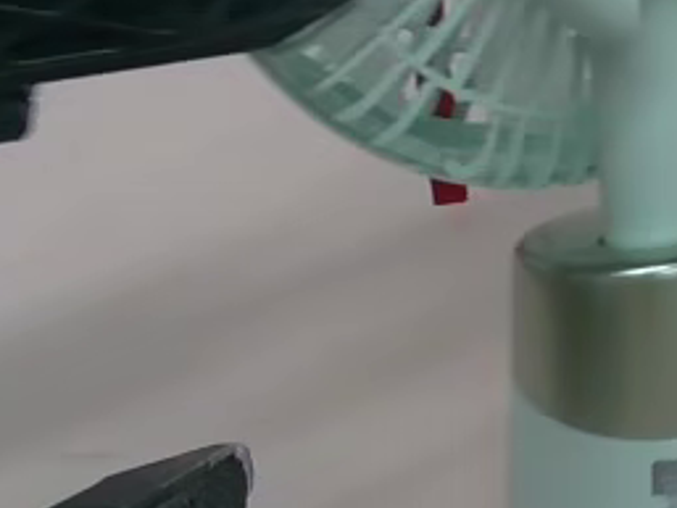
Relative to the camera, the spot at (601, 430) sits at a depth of 20.9 cm.
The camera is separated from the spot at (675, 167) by 19.2 cm.
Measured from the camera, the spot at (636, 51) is 17.9 cm away.
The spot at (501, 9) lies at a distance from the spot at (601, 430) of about 8.7 cm.
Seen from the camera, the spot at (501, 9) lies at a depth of 18.6 cm.
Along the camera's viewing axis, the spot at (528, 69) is 19.5 cm out.
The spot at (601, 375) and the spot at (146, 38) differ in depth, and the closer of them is the spot at (146, 38).
